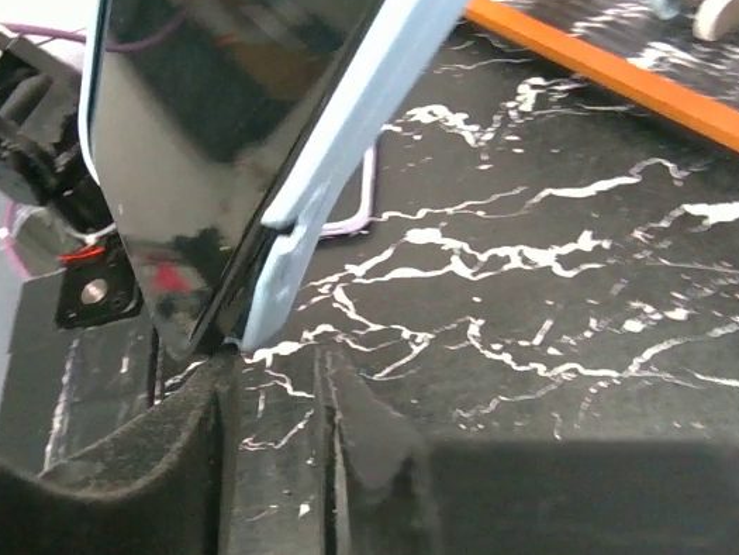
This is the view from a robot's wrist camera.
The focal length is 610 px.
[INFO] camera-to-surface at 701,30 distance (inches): 15.2
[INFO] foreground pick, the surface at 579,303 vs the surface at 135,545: surface at 135,545
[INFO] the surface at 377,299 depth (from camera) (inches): 14.8
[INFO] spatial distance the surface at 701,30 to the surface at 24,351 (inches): 19.7
